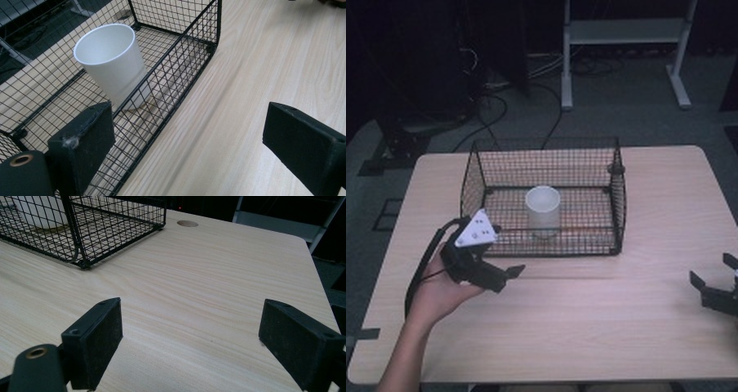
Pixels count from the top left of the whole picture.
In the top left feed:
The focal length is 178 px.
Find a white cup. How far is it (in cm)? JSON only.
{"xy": [112, 61], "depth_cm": 18.4}
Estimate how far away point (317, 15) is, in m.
0.347
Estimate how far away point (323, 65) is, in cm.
27.8
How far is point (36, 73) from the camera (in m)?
0.360
